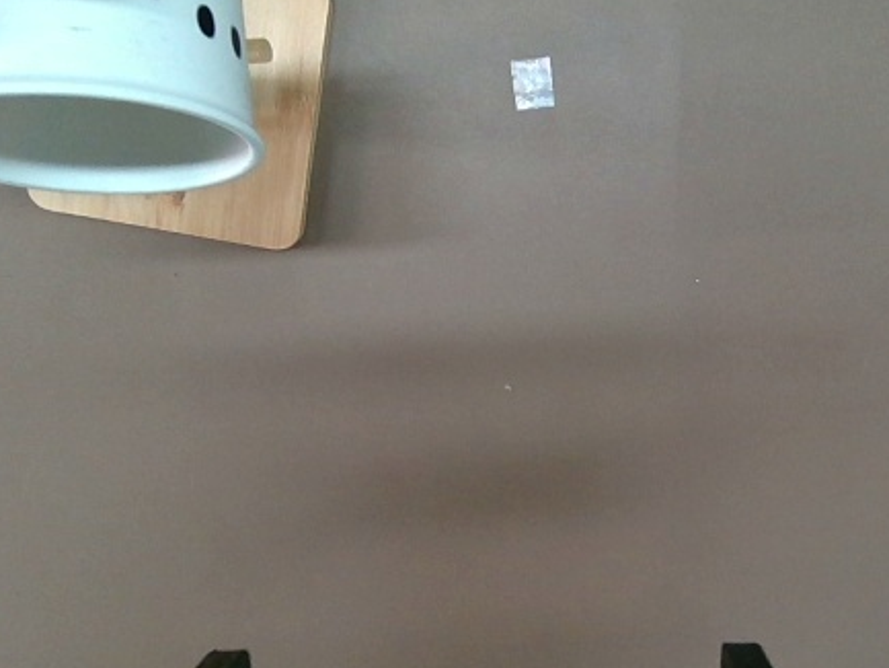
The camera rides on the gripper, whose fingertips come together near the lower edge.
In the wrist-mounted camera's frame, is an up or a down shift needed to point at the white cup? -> up
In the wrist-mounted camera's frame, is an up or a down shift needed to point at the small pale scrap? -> up
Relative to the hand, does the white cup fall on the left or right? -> left
